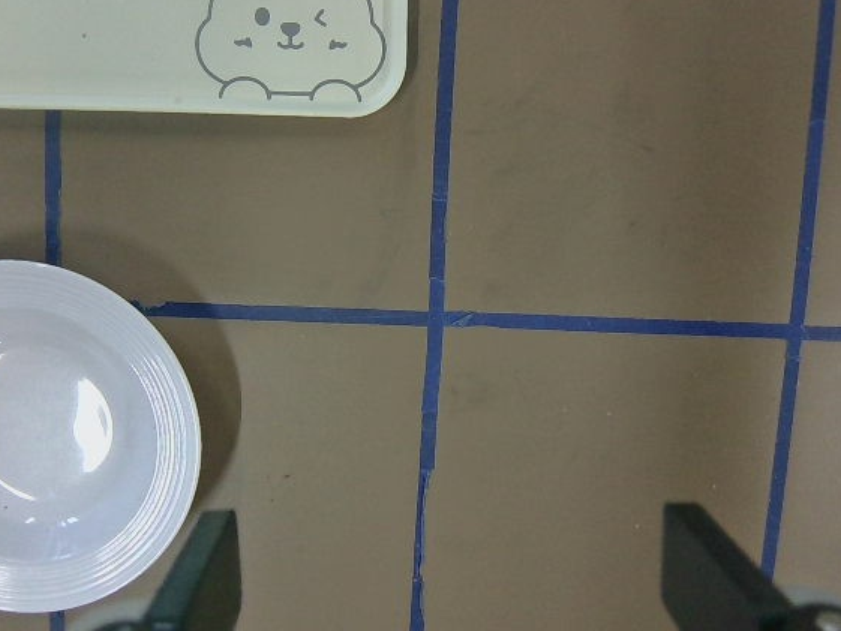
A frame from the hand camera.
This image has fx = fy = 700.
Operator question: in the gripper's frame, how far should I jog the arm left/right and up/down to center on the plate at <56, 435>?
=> left by 23.2 cm and down by 8.1 cm
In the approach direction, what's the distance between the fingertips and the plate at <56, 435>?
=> 28.3 cm
